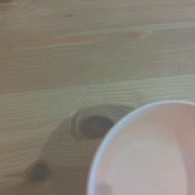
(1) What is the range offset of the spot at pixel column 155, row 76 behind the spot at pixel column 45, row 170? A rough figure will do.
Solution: 4 cm.
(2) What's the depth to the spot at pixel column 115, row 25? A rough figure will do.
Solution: 25 cm.
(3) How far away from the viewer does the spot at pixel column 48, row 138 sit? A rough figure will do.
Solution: 21 cm.
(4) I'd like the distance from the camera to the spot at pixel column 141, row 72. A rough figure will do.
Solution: 24 cm.
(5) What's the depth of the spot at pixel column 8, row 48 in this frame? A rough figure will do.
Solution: 22 cm.
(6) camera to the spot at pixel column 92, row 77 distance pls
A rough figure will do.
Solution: 23 cm.
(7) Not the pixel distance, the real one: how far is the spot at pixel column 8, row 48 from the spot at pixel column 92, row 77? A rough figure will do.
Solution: 8 cm.
